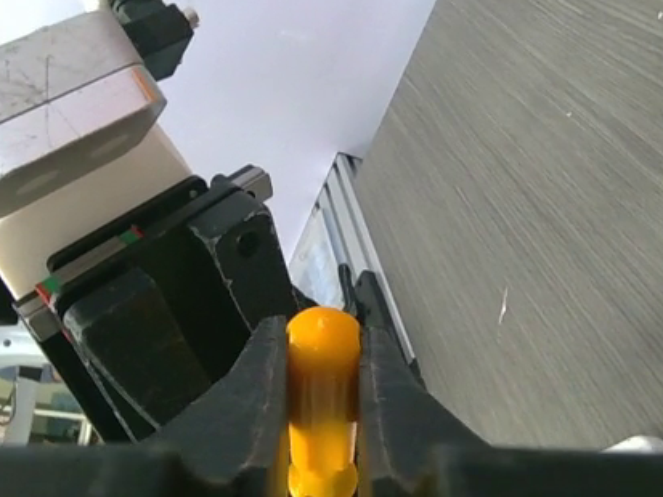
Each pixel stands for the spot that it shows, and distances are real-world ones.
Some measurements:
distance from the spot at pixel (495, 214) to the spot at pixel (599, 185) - 9.5cm.
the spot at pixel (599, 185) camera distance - 34.1cm.
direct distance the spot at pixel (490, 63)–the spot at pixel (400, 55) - 22.8cm.
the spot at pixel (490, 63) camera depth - 47.4cm.
